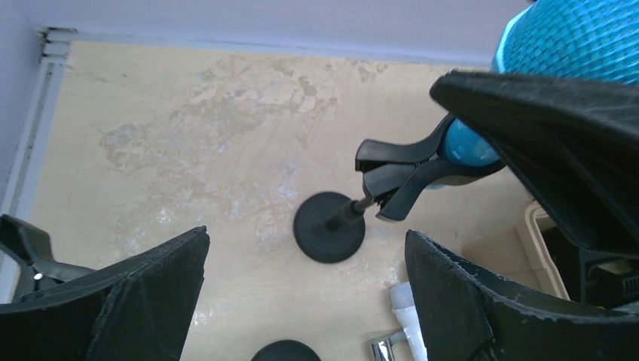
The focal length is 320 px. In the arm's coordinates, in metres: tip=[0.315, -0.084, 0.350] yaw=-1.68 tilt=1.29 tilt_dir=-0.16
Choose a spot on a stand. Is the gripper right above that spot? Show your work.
Stand: at (329, 226)
Spot straight below the gripper: (272, 302)
Gap right in the image ~ 0.079 m
Gap up in the image ~ 0.110 m
Image right, in the arm's axes = (cos(yaw), sin(yaw)) = (cos(-1.68), sin(-1.68)) = (-0.109, -0.994)
Image up, in the arm's axes = (-sin(yaw), cos(yaw)) = (0.994, -0.109)
Move = gap right * image right + gap up * image up = 0.079 * (-0.109, -0.994) + 0.110 * (0.994, -0.109) = (0.101, -0.091) m
New position = tip + move = (0.315, -0.084) + (0.101, -0.091) = (0.416, -0.175) m
Distance to move = sqrt(0.101**2 + (-0.091)**2) = 0.136 m
Lined up (within 0.02 m)? 0.136 >= 0.02, so no
